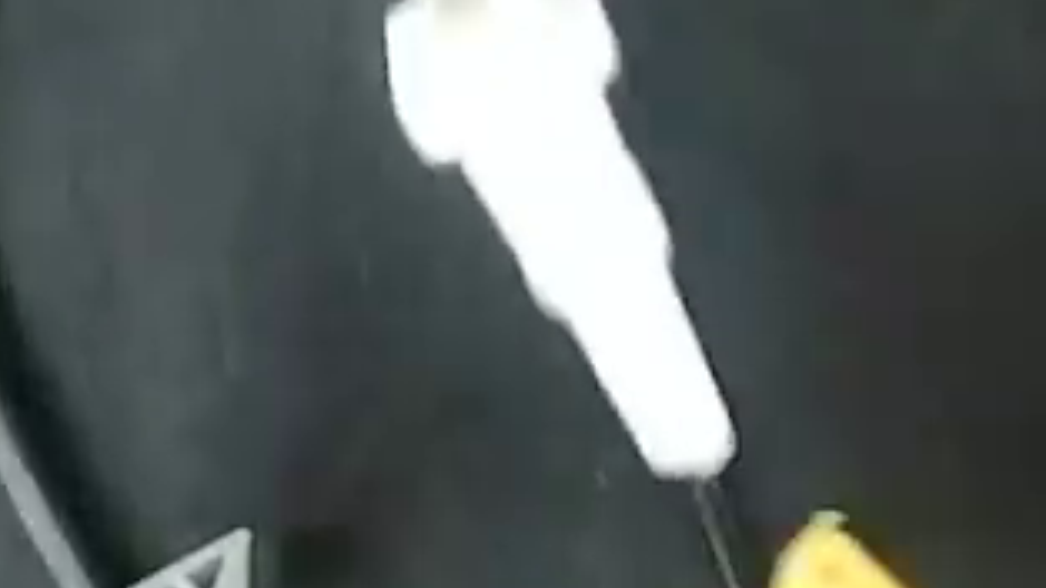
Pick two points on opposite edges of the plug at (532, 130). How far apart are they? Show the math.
Actual size ≈ 1.3 cm
Opposite edges: (430, 162), (609, 108)
Size in the image = √((609 − 430)² + (162 − 108)²) = 187 px
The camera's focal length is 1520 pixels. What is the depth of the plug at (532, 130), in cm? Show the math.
Depth = focal length × actual size / size in the image = 1520 × 1.3 / 187 = 10.6 cm
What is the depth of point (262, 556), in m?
0.122
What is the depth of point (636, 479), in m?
0.120
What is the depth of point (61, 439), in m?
0.119
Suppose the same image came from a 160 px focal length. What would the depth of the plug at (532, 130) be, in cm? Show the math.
Depth = focal length × actual size / size in the image = 160 × 1.3 / 187 = 1.1 cm
